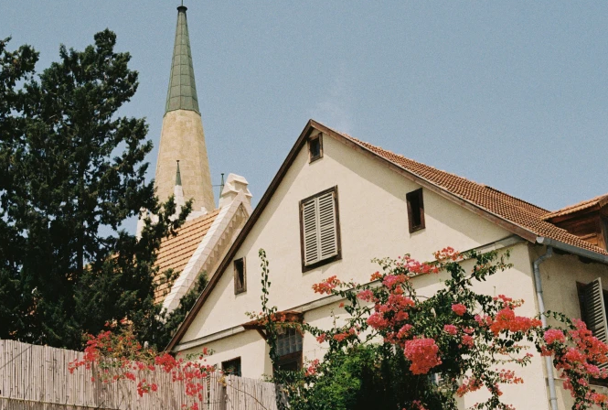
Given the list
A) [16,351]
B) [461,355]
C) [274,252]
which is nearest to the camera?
[16,351]

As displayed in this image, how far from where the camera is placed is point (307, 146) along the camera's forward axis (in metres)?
25.0

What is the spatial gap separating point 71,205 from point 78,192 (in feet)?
1.32

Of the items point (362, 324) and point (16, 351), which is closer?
point (16, 351)

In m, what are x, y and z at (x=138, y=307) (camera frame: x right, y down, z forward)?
(-4.09, 2.52, 24.59)

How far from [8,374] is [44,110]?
12.0 metres

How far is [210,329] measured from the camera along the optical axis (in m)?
26.0

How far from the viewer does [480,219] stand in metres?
20.7

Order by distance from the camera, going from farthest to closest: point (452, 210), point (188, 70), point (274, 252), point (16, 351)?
point (188, 70) → point (274, 252) → point (452, 210) → point (16, 351)

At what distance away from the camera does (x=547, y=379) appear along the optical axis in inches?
739

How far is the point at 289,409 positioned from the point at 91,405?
14.2 ft

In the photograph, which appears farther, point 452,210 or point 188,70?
point 188,70

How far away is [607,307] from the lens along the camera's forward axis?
70.5ft

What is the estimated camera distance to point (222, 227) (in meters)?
32.7

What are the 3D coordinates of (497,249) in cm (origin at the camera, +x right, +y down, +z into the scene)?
(390, 89, 2009)

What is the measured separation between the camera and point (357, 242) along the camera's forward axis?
2313cm

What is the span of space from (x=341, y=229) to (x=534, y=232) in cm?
549

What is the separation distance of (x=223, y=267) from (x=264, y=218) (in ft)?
5.93

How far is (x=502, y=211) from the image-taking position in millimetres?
21428

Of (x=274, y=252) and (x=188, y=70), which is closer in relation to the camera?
(x=274, y=252)

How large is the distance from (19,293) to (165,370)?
7865mm

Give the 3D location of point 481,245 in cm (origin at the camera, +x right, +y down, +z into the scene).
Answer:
(365, 84, 2053)

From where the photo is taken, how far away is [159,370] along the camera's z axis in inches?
673
